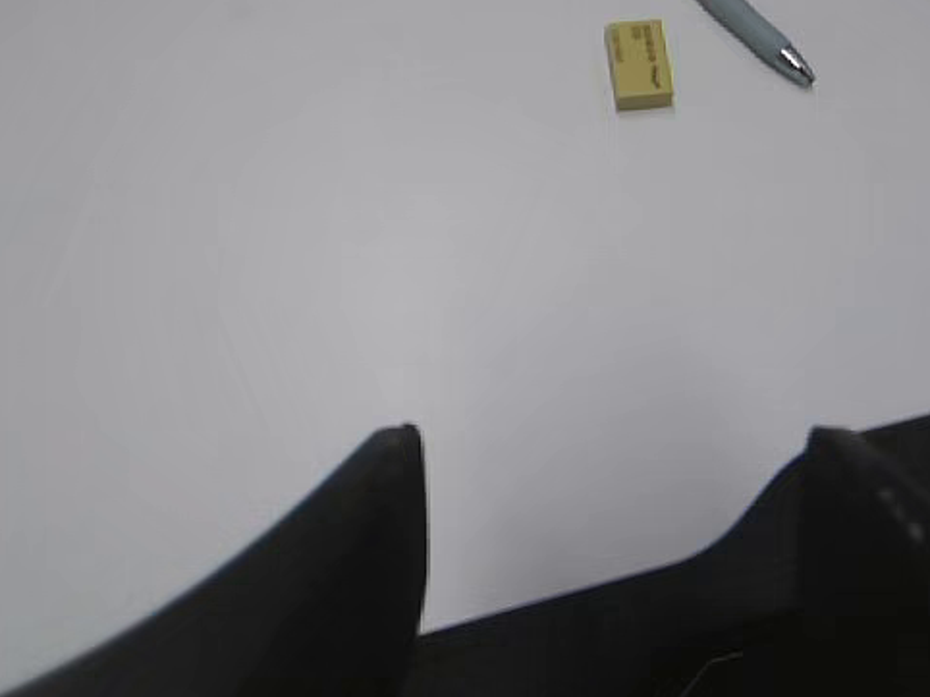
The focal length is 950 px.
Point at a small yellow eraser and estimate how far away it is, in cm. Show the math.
Location: (641, 82)
Endpoints: (633, 22), (646, 108)
Size in pixels = sqrt((646 - 633)^2 + (108 - 22)^2) = 87 px
Physical size: about 3.3 cm
Depth = focal length * physical size / size in pixels = 950 * 3.3 / 87 = 36.0 cm
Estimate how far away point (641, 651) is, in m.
0.997
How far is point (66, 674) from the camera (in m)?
0.068
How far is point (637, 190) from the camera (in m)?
0.347
